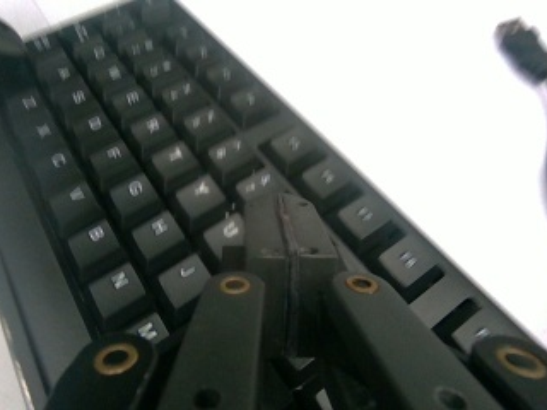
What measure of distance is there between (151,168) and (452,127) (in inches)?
5.49

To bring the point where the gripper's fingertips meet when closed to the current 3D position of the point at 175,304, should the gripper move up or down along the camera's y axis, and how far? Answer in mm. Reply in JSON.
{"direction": "down", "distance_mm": 23}

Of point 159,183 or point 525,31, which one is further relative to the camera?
point 525,31

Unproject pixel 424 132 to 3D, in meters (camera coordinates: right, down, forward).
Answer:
(0.070, -0.034, 0.179)

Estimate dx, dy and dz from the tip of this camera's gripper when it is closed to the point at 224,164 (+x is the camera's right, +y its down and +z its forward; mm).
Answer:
(-17, -21, 22)

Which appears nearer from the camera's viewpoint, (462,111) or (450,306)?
(450,306)

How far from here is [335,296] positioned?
7.1cm

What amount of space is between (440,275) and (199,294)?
0.07 m

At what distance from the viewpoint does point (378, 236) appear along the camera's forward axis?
0.12m

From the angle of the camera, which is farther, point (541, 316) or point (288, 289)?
point (541, 316)

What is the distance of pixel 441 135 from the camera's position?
17.9 cm

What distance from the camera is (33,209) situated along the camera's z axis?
124 mm

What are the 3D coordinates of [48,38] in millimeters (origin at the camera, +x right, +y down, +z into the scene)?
(-110, -82, 172)

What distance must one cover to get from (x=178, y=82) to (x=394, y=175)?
0.10 m

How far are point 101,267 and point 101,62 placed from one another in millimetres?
101

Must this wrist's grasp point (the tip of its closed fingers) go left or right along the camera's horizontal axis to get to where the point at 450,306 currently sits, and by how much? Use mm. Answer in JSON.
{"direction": "right", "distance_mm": 53}

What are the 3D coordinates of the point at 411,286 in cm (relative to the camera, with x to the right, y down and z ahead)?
(4.1, 2.4, 11.5)

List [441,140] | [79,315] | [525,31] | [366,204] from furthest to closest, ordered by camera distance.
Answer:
[525,31], [441,140], [366,204], [79,315]

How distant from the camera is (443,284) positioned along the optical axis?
118mm

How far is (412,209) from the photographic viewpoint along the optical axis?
0.512 feet

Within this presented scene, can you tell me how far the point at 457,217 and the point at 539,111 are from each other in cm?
8.4

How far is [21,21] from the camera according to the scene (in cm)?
21.0

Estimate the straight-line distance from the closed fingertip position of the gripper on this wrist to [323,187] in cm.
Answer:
2.9

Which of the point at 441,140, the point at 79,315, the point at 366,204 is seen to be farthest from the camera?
the point at 441,140

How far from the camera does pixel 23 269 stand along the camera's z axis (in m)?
0.11

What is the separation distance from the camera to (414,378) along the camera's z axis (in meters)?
0.05

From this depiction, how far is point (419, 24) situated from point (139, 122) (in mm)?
177
